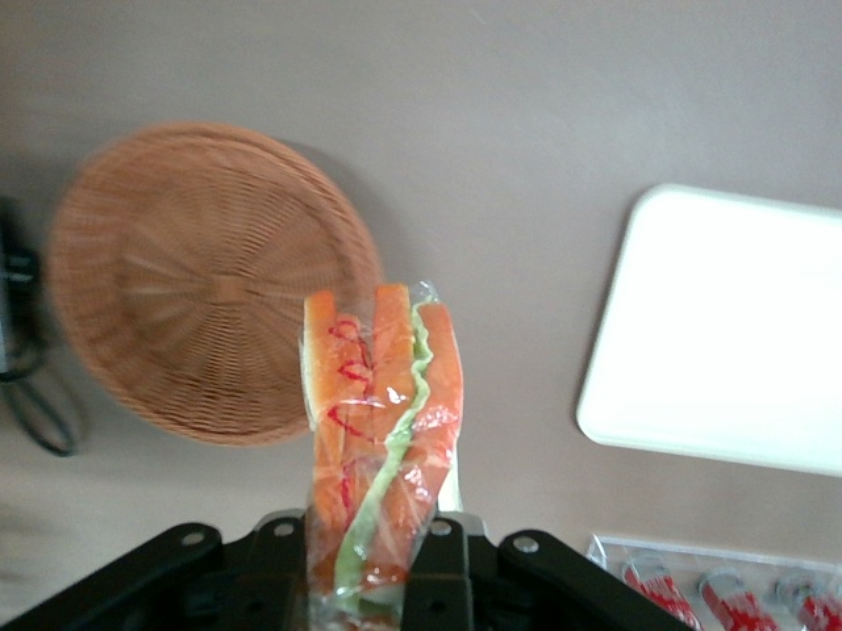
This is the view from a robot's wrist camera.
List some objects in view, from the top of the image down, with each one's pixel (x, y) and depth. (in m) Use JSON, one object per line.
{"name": "round wicker basket", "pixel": [184, 259], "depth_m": 0.477}
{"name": "white rectangular tray", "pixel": [720, 337], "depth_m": 0.512}
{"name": "red soda can", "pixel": [647, 573], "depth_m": 0.584}
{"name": "clear plastic container", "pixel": [763, 575], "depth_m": 0.603}
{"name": "red soda can", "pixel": [724, 592], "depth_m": 0.581}

